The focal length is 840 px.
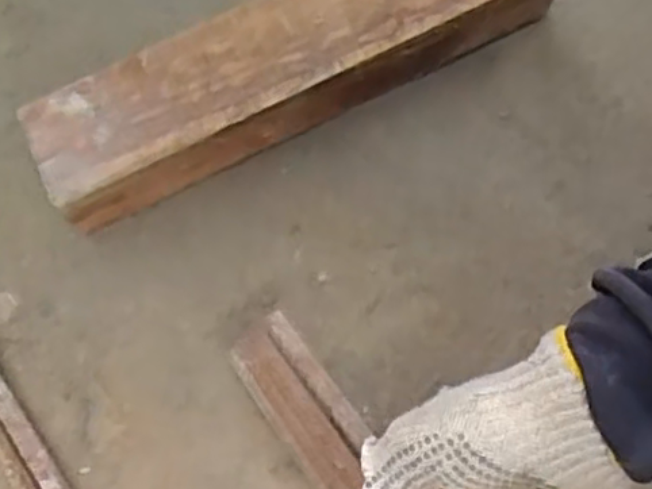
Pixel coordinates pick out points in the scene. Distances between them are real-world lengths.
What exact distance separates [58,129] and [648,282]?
13.86 inches

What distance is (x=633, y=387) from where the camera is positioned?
1.073 ft

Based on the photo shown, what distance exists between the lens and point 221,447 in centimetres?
49.1

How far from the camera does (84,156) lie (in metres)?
0.503

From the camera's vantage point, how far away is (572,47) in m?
0.563

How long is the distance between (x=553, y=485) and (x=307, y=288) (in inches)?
8.37

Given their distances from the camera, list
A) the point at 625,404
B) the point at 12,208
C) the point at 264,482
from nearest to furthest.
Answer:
the point at 625,404 < the point at 264,482 < the point at 12,208

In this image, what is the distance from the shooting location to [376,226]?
0.534 m

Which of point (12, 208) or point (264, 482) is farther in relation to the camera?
point (12, 208)

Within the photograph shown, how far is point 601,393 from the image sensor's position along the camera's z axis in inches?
13.09

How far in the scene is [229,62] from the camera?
1.684 ft

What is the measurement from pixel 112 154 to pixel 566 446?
0.310 metres

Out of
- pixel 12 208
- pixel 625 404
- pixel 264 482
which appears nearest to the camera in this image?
pixel 625 404

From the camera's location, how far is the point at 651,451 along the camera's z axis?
13.14 inches

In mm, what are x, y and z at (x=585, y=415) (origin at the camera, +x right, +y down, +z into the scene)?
(106, 70, 336)

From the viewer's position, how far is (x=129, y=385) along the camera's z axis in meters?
0.499

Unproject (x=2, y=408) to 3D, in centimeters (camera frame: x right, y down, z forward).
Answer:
(-17.9, 9.1, 47.6)

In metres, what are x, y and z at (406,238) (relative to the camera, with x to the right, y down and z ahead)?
(0.051, -0.004, 0.530)

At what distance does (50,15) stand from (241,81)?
0.190 meters

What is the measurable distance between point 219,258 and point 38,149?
12.6cm

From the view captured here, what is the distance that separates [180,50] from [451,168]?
186mm

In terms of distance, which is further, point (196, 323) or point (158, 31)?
point (158, 31)
